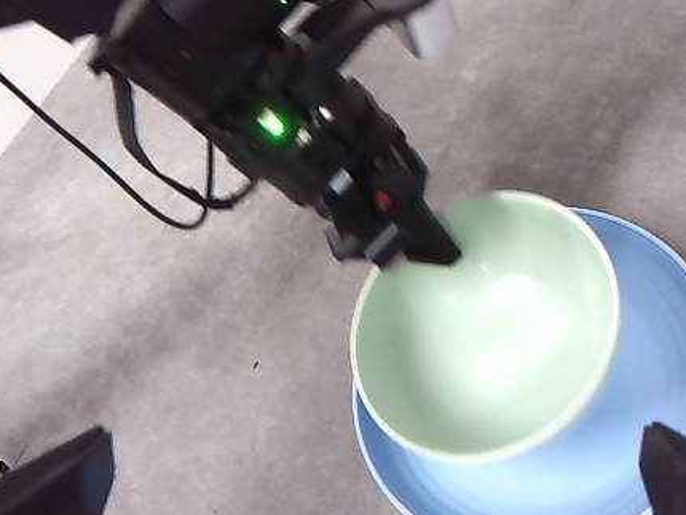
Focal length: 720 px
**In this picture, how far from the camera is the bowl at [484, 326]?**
0.390 metres.

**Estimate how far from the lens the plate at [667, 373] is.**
0.359 metres.

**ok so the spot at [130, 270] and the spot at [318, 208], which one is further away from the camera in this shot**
The spot at [130, 270].

